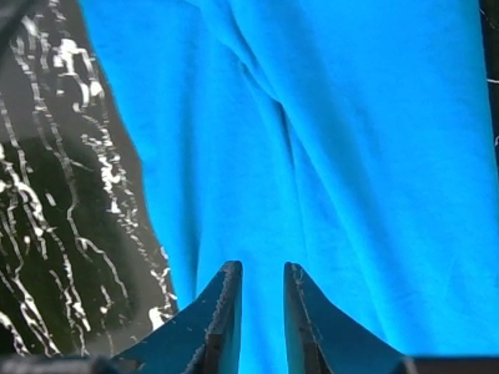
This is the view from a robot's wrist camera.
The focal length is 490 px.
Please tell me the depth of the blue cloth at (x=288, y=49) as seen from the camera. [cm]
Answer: It's about 22.3 centimeters away.
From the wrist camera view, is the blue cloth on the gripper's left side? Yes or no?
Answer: No
